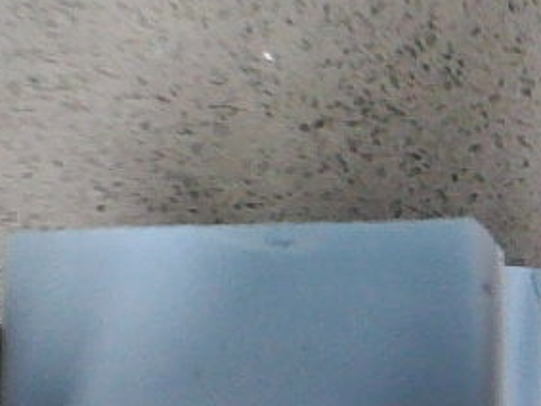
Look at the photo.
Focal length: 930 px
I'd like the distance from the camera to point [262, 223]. 23.5 centimeters from the camera.
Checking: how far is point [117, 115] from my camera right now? It's 25.0 centimeters away.
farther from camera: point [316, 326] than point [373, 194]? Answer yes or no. no
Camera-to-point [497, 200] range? That's 21.6 centimeters.
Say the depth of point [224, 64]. I'd estimate 24.2 centimeters.
